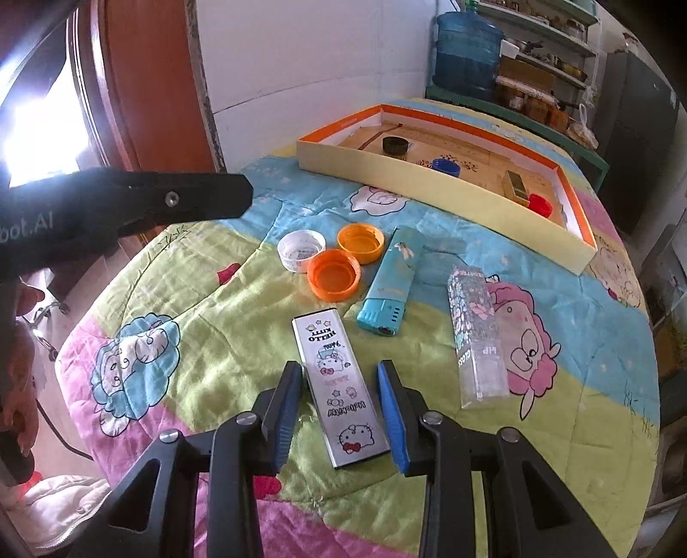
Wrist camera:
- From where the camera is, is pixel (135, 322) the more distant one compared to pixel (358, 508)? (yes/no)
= Yes.
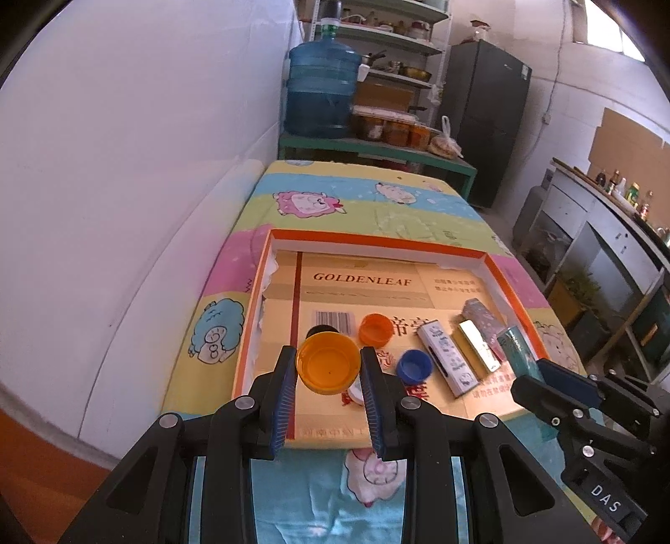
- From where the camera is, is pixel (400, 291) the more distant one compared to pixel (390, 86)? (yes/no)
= No.
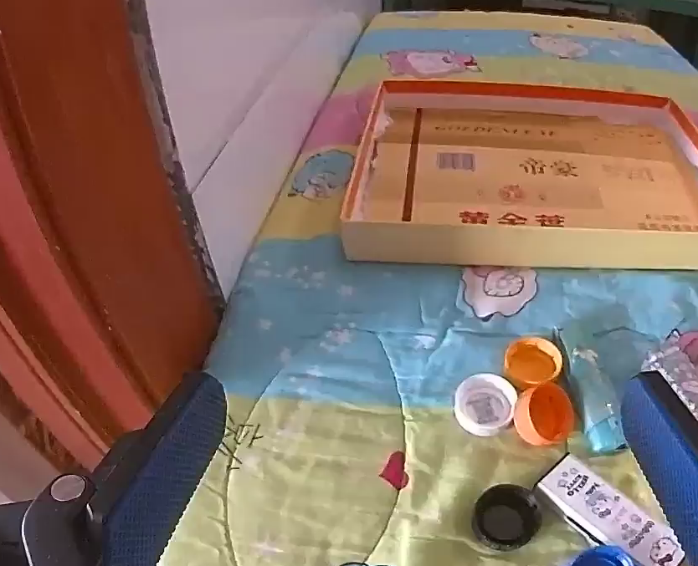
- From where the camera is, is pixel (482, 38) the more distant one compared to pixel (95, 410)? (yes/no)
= Yes.
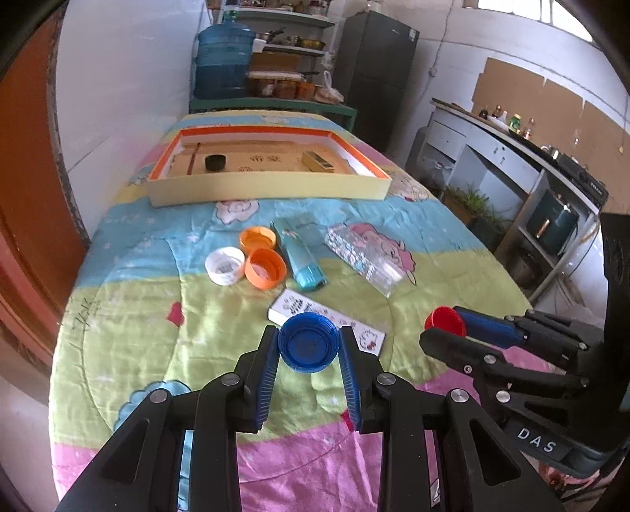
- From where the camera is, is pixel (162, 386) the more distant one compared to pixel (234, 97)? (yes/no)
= No.
